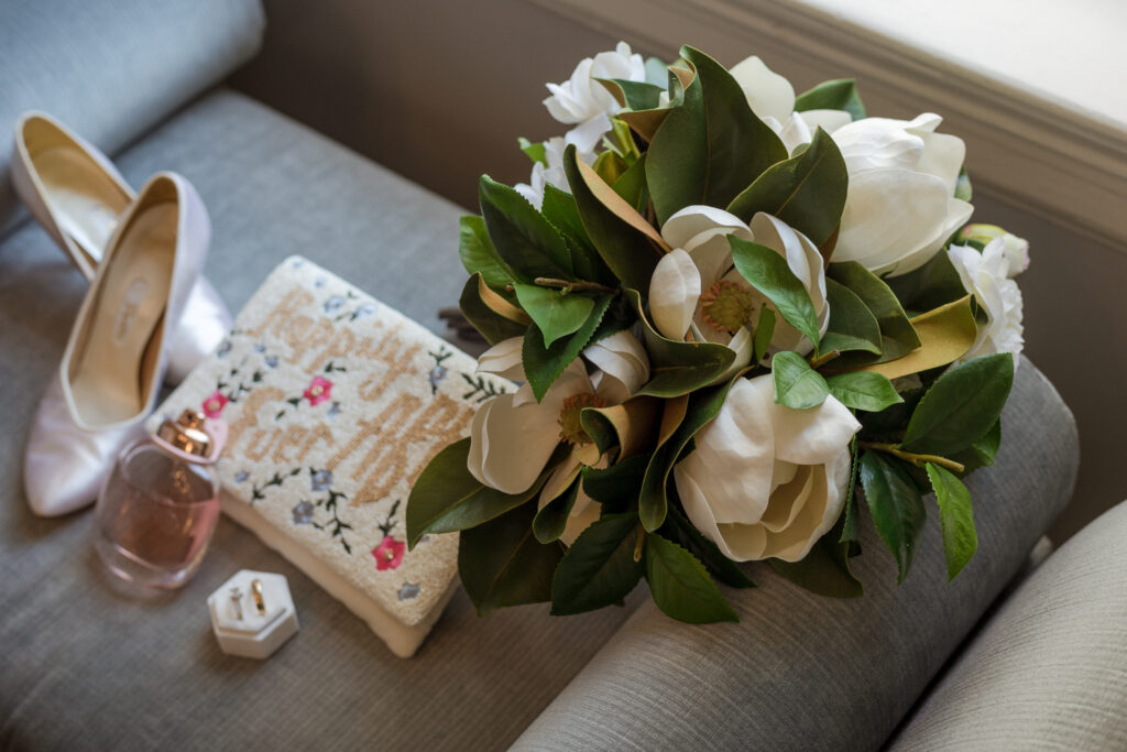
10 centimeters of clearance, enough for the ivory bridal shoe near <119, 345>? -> yes
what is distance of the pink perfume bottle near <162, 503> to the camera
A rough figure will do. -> about 88 centimeters
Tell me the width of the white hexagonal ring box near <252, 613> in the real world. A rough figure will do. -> about 6 centimeters
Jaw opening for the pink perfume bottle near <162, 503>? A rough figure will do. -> about 7 centimeters
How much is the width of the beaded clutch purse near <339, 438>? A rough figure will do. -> about 26 centimeters
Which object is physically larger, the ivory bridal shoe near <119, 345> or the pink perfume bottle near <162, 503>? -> the ivory bridal shoe
